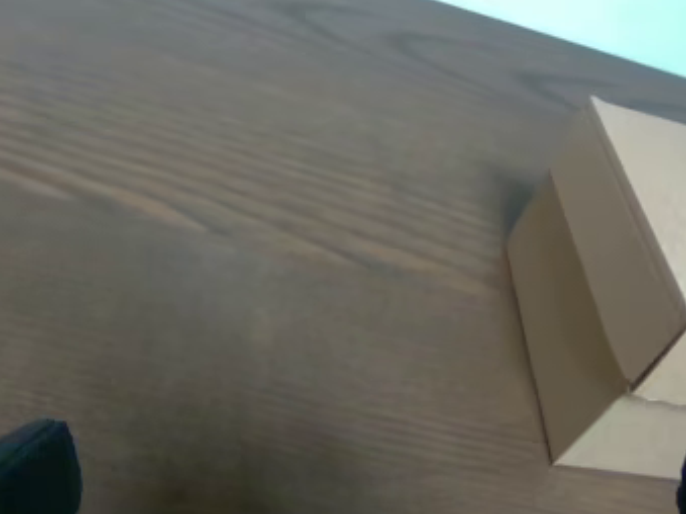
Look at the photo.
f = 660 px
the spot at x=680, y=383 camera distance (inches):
8.8
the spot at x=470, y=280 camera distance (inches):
13.4
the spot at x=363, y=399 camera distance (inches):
10.8
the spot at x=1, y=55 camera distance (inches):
14.5
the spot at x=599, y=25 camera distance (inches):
23.2
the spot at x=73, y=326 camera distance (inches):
10.4
